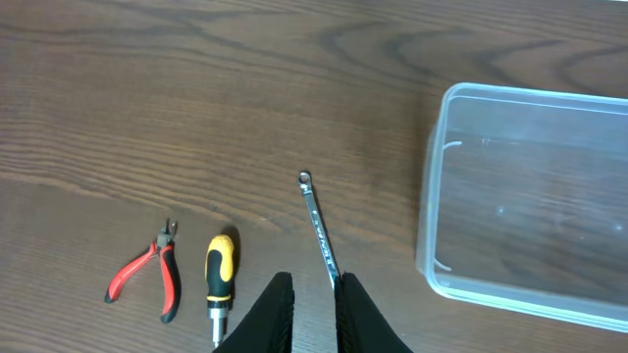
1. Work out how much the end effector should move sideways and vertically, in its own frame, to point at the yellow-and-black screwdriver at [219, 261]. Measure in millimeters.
left 102 millimeters and down 155 millimeters
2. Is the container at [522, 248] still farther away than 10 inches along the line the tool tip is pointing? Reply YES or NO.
NO
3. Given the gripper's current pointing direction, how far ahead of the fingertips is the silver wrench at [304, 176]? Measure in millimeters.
265 millimeters
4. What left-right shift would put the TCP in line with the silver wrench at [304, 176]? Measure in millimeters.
left 14 millimeters
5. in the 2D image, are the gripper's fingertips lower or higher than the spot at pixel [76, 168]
lower
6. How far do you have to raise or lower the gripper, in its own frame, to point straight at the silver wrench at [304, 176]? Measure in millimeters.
down 92 millimeters
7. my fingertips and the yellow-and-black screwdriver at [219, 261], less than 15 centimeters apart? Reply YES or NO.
NO
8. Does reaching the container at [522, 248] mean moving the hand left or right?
right
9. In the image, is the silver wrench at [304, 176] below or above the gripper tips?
above
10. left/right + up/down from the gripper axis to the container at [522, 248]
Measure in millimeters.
right 221 millimeters and down 146 millimeters
